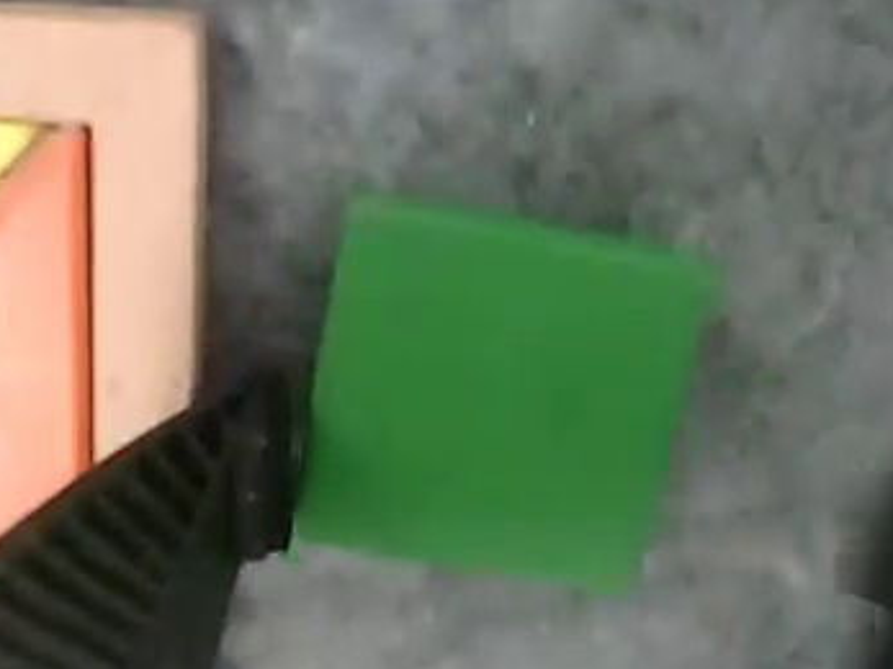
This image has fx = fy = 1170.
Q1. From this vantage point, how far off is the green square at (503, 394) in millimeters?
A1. 118

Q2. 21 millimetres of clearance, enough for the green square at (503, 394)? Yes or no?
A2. No

